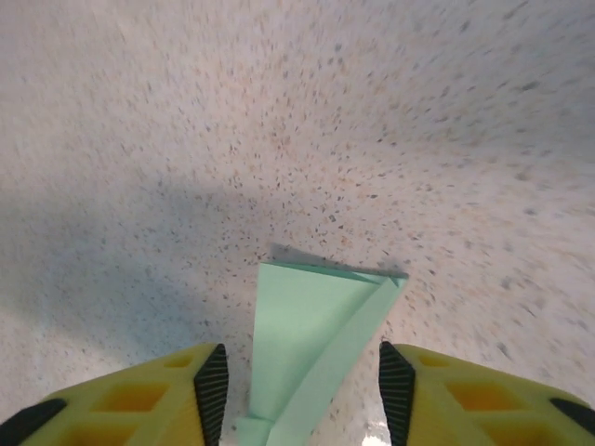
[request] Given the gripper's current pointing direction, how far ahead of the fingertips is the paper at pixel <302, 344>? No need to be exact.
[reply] Roughly 4in ahead of the tips.
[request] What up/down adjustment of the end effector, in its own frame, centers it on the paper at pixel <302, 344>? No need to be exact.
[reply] Shift 4in down.
